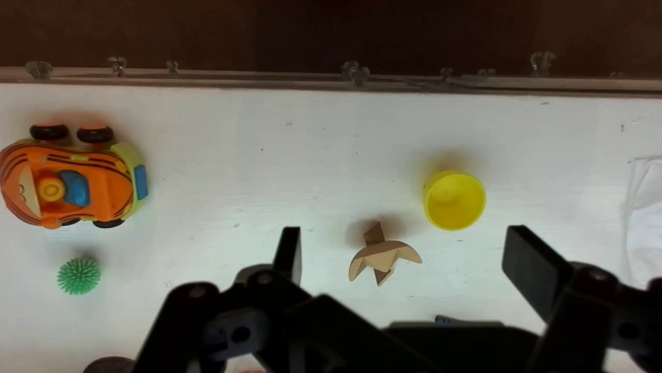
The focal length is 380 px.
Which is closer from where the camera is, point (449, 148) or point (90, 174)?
point (90, 174)

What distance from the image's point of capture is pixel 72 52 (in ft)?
3.833

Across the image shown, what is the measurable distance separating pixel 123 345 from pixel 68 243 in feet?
0.474

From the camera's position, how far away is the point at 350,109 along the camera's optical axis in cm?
36.7

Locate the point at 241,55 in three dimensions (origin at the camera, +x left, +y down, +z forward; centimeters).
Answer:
(28.0, -41.0, 116.5)

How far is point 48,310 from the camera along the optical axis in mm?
446

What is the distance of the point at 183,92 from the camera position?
36.3 centimetres

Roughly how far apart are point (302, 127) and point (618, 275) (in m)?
0.389

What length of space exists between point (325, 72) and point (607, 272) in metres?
1.136

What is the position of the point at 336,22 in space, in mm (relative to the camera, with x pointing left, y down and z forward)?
(-11, -494, 1125)

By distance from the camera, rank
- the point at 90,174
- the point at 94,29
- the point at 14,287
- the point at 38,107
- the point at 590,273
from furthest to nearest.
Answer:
the point at 94,29 > the point at 14,287 > the point at 38,107 > the point at 90,174 > the point at 590,273

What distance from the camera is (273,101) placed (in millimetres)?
365

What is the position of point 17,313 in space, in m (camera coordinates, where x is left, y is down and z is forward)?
(0.371, 0.146, 0.447)

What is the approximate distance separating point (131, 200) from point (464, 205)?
320 mm

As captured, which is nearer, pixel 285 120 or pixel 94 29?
pixel 285 120

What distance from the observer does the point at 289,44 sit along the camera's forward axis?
1.151 meters

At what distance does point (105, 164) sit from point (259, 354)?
29.5cm

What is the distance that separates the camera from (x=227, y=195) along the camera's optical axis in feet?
1.302

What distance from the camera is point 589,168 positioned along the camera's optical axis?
38.8 cm

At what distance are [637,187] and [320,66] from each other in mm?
933

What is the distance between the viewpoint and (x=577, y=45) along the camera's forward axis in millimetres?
1139

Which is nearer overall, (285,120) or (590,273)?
(590,273)

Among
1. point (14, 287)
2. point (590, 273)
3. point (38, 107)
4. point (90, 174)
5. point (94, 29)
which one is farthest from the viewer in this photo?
point (94, 29)
